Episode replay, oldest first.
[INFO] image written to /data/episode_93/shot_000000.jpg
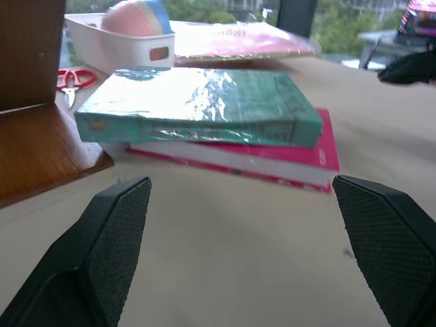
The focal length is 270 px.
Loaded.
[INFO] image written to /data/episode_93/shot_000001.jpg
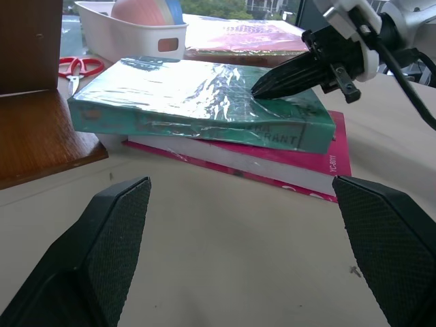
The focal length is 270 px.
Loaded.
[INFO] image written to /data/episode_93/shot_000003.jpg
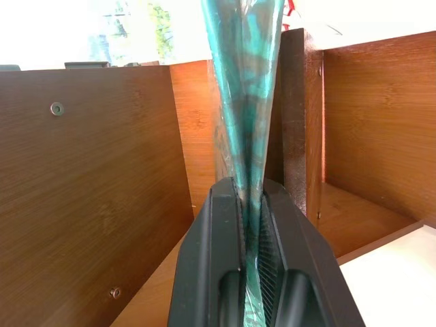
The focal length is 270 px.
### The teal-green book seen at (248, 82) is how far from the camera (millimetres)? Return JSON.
{"value_mm": 69}

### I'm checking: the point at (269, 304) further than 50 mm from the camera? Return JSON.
{"value": true}

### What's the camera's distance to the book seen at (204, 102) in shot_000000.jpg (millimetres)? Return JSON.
{"value_mm": 279}

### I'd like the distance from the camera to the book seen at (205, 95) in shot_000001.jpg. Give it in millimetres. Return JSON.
{"value_mm": 265}

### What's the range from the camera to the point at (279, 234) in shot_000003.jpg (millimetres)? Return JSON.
{"value_mm": 64}

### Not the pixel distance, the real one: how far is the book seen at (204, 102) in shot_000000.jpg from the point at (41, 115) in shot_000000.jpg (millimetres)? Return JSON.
{"value_mm": 219}

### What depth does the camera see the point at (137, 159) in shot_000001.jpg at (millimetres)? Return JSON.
{"value_mm": 253}

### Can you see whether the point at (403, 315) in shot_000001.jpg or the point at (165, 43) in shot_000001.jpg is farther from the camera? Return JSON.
{"value": "point at (165, 43) in shot_000001.jpg"}

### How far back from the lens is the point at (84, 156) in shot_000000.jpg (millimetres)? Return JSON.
{"value_mm": 267}

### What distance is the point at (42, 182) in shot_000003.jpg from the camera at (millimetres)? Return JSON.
{"value_mm": 155}

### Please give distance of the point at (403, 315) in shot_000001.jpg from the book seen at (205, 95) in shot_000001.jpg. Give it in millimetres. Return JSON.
{"value_mm": 233}

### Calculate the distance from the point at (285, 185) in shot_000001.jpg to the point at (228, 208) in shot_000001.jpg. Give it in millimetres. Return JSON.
{"value_mm": 60}

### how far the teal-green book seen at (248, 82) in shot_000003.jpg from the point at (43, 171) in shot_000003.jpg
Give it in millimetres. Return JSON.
{"value_mm": 143}

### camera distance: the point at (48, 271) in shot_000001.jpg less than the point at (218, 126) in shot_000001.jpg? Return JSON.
{"value": true}

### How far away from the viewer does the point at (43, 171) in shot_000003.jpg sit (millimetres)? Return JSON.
{"value_mm": 156}

